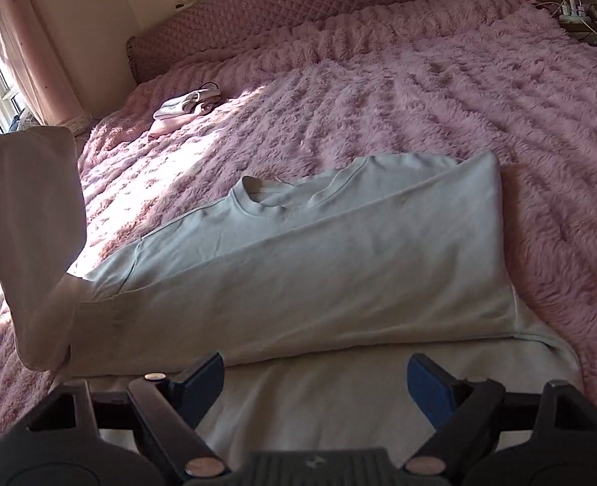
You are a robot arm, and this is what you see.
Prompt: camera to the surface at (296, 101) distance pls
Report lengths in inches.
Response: 37.8 inches or so.

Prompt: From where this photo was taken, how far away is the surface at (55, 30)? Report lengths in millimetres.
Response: Close to 1389 millimetres.

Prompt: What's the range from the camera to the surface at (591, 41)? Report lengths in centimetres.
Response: Depth: 85.4 centimetres.

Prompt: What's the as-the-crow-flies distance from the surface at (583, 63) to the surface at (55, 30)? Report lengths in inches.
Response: Somewhere around 85.0 inches.

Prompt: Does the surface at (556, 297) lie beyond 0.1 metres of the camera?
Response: Yes

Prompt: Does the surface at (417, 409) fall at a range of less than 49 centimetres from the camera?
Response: Yes

